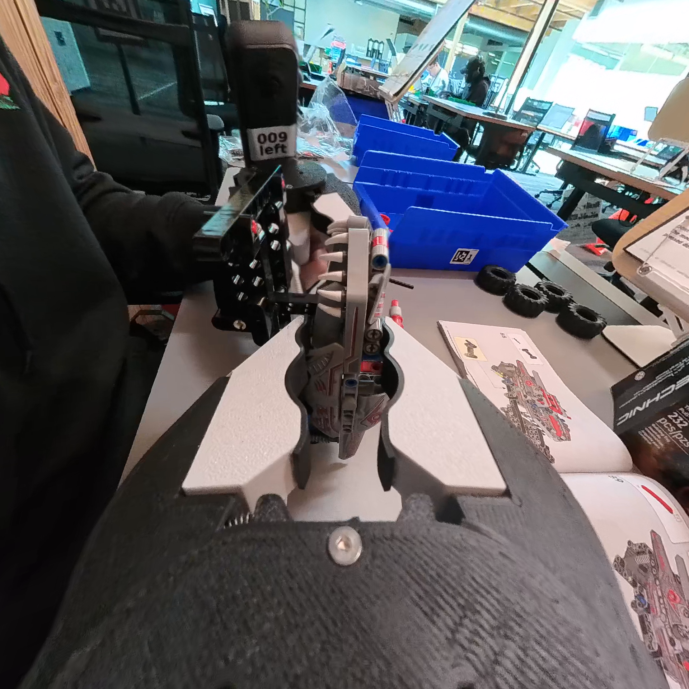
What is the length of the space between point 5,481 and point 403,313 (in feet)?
1.18

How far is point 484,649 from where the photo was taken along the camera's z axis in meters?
0.04

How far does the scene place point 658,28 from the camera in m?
3.90

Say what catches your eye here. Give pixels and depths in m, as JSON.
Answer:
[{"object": "open instruction booklet", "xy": [522, 373], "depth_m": 0.334}]

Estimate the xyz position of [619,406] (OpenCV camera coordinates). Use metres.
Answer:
(0.301, 0.068, 0.316)

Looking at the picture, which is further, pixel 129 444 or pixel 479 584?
pixel 129 444

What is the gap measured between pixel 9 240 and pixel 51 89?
2.316ft

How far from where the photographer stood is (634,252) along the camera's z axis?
37.5cm

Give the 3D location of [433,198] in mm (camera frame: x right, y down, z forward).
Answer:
(180, -295, 586)

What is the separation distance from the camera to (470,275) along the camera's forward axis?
0.49m

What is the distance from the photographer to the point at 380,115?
1345 mm

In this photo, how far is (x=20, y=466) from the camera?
15.9cm

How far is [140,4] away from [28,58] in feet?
2.05

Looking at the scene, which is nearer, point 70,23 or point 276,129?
point 276,129

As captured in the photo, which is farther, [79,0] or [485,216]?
[79,0]

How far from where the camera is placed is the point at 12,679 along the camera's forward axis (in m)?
0.14

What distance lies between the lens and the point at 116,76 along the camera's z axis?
0.99 meters

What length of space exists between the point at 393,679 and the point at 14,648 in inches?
8.78
